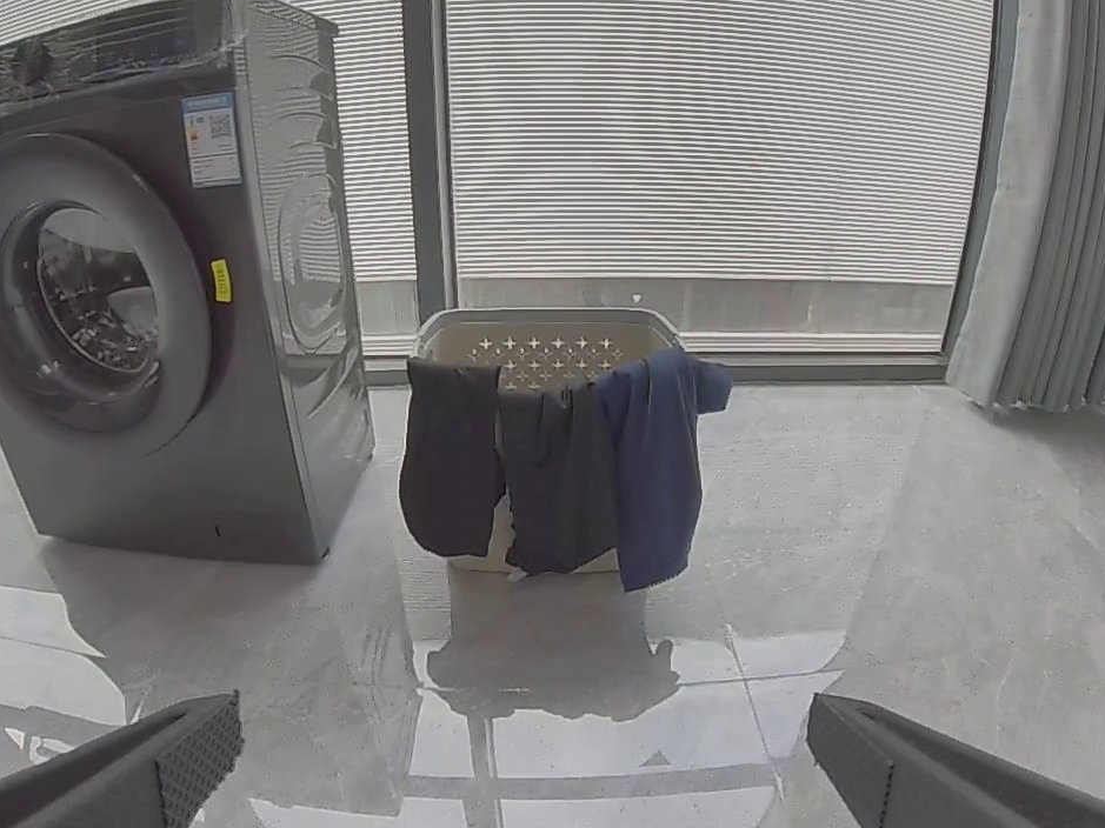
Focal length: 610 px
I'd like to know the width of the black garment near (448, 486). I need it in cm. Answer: Best guess: 12.5 centimeters.
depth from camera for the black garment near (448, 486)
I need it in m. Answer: Estimated at 0.786 meters.
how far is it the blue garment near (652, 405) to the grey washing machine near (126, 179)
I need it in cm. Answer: It comes to 72.1 centimeters.
